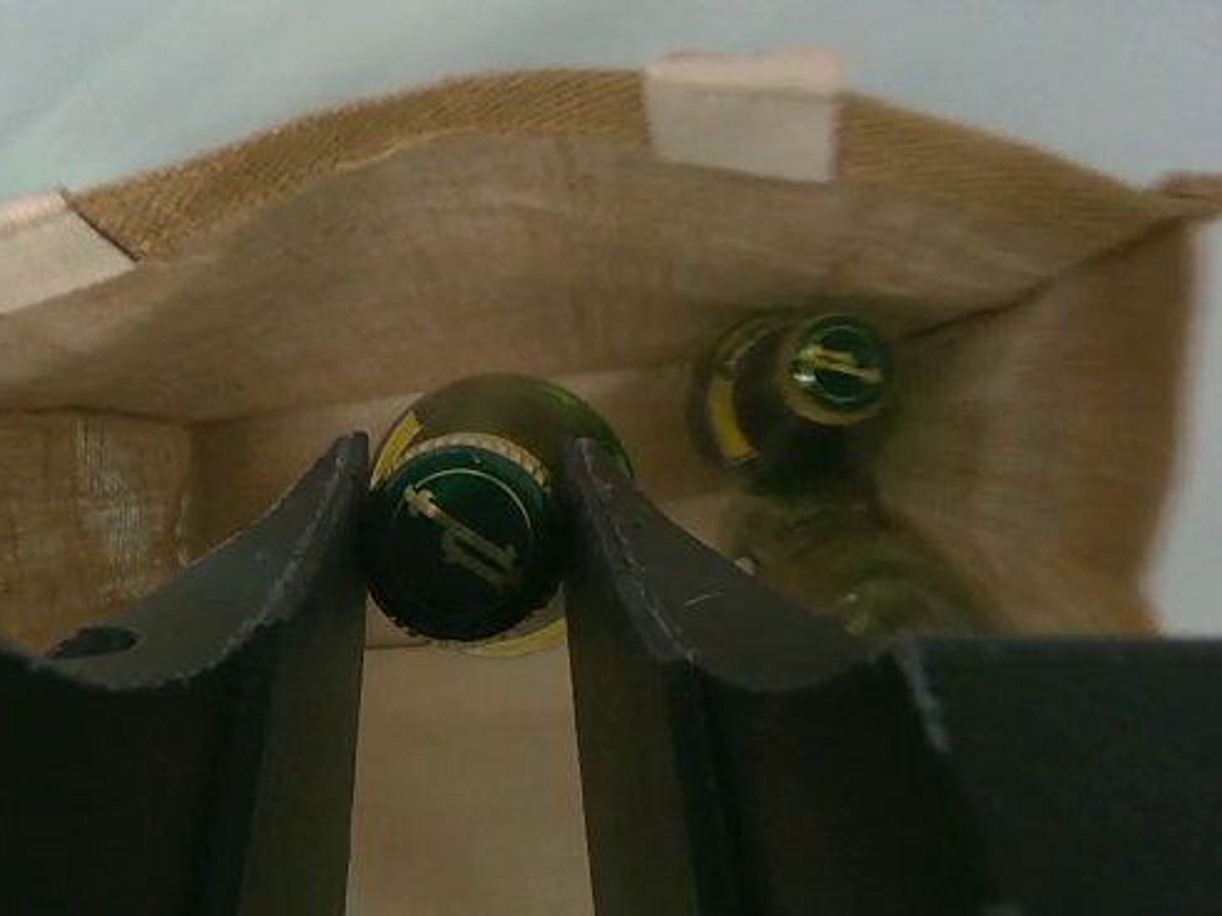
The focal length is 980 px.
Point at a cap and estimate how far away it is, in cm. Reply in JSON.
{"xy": [832, 364], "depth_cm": 24.5}
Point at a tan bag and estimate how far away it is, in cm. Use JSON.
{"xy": [419, 215], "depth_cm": 27.0}
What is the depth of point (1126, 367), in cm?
18.1
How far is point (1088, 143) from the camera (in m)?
0.411
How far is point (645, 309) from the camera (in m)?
0.344
